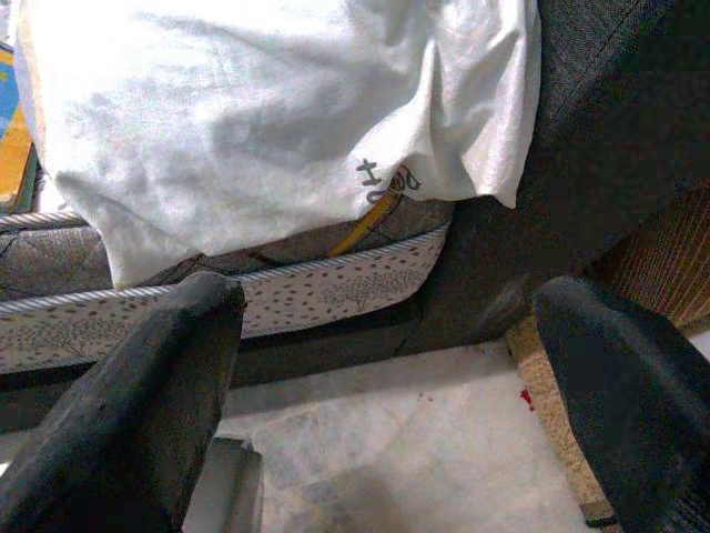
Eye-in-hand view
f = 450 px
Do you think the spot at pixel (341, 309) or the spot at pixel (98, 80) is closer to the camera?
The spot at pixel (98, 80).
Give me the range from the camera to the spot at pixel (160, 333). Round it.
Around 7 centimeters.
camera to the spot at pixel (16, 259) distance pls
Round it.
Around 31 centimeters.
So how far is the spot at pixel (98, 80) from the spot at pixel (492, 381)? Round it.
Around 68 centimeters.
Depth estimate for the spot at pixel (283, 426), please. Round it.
Around 67 centimeters.
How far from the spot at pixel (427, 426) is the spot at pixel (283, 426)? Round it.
Around 22 centimeters.
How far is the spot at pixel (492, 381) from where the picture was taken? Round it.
Around 74 centimeters.
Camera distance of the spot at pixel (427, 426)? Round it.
Around 70 centimeters.
